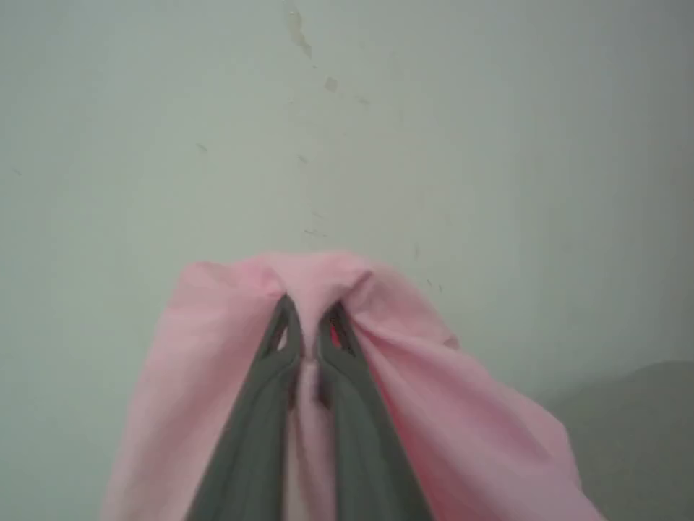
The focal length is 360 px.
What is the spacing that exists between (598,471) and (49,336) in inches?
25.60

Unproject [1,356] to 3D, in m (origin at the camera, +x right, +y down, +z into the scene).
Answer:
(-0.392, 0.110, 0.368)

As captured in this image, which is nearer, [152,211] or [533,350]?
[152,211]

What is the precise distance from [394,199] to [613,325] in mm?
494

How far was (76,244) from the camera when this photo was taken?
37.6 cm

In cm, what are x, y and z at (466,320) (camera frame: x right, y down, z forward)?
(18.0, 9.0, 55.8)

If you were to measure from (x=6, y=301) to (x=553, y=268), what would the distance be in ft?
2.45

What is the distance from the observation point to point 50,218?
364 millimetres

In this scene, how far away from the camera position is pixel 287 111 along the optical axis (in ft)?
1.40

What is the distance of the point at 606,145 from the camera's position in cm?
58.4

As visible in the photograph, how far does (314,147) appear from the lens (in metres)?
0.45

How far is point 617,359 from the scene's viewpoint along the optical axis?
2.260 feet

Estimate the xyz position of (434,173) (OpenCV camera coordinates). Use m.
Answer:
(0.120, -0.121, 0.503)

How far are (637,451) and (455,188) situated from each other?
0.39 m

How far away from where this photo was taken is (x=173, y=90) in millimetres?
381

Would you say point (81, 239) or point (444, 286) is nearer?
point (81, 239)

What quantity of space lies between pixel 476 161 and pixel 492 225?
9.8 cm

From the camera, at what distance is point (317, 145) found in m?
0.45

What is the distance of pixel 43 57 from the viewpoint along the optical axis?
1.089ft

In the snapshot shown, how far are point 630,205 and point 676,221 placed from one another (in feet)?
0.46

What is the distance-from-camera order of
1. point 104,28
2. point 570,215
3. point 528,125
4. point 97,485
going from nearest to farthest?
point 104,28 → point 97,485 → point 528,125 → point 570,215

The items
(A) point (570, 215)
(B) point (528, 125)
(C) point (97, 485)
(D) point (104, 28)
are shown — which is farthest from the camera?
(A) point (570, 215)

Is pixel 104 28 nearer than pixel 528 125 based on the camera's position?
Yes
